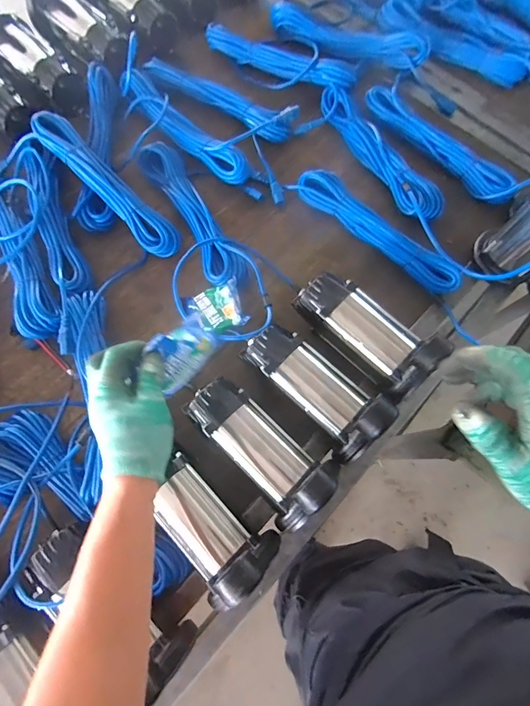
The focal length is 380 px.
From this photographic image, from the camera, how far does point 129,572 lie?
32.7 cm

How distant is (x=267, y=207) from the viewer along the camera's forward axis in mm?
745

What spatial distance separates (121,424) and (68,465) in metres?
0.297

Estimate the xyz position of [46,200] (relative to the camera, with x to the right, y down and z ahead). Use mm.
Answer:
(-394, -274, 678)

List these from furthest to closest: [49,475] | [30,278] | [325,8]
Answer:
1. [325,8]
2. [30,278]
3. [49,475]

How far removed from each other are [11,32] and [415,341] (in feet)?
3.256

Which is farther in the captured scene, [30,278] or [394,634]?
[30,278]

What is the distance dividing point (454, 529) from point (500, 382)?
1.238 metres

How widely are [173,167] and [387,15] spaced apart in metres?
0.690

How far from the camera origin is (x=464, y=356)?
0.290 metres

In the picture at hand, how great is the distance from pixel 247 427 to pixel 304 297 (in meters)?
0.234

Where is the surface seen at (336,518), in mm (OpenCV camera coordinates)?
(244, 564, 1283)

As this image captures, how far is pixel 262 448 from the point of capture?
0.553m

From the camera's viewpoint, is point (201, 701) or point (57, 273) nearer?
point (57, 273)

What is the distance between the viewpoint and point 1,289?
673mm

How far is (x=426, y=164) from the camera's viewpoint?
2.563ft

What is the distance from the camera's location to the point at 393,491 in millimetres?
1311

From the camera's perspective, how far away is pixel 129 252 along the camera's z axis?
71.4 centimetres

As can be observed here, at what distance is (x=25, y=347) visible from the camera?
0.656 m

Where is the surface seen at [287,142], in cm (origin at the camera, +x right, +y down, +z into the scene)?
(4.8, -44.2, 79.0)

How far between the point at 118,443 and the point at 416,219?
2.173 feet

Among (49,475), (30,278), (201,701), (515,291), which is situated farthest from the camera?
(201,701)
